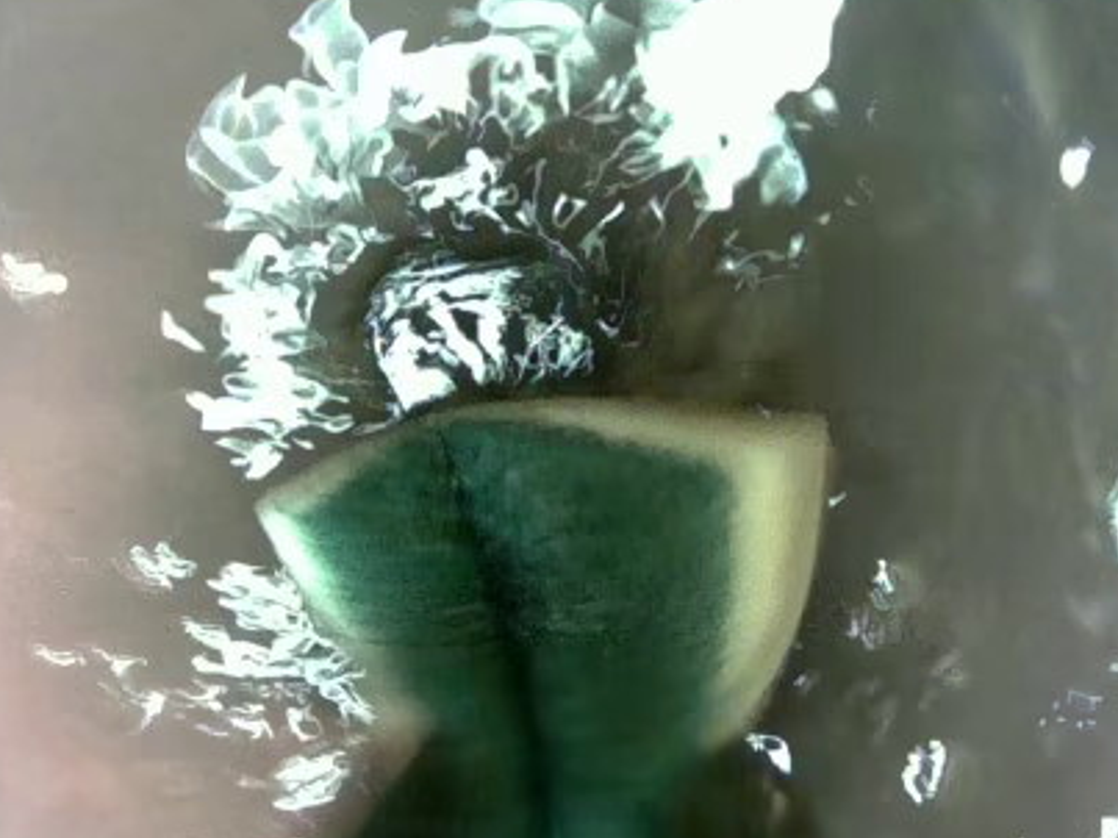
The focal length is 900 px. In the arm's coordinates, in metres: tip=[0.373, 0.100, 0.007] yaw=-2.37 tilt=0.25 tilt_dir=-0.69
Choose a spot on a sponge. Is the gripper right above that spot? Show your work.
Sponge: pixel (547, 550)
Where the gripper would land: (553, 740)
Gap right in the image: about 0.000 m
Gap up in the image: about 0.023 m
Image right, in the arm's axes = (cos(yaw), sin(yaw)) = (cos(-2.37), sin(-2.37)) = (-0.717, -0.697)
Image up, in the arm's axes = (-sin(yaw), cos(yaw)) = (0.697, -0.717)
Move = gap right * image right + gap up * image up = 0.000 * (-0.717, -0.697) + 0.023 * (0.697, -0.717) = (0.016, -0.016) m
Goal = tip + move = (0.373, 0.100) + (0.016, -0.016) = (0.389, 0.084) m
Distance to move = sqrt(0.016^2 + (-0.016)^2) = 0.023 m
Lined up (within 0.02 m)? 0.023 >= 0.02, so no
